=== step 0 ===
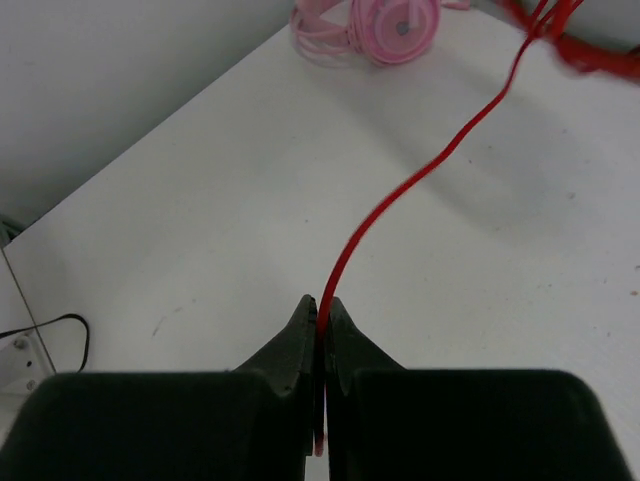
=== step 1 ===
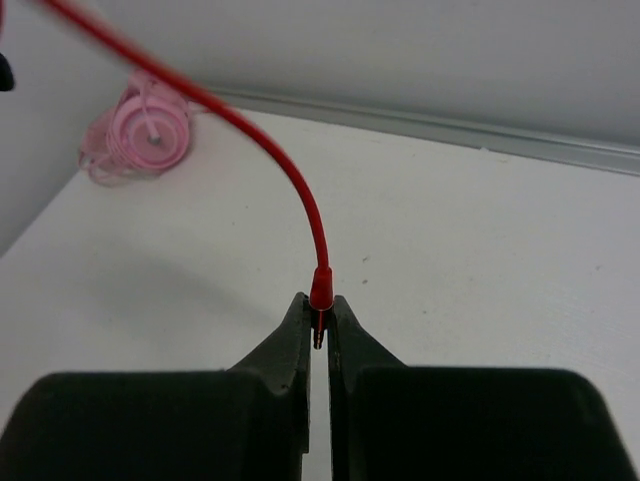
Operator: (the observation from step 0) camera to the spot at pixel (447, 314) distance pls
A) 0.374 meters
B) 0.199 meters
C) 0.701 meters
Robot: A
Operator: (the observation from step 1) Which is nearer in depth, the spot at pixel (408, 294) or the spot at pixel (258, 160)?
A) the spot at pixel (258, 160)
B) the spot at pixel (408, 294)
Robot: B
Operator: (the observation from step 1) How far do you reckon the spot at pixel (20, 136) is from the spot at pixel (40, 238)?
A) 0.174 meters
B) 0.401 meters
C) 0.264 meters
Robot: A
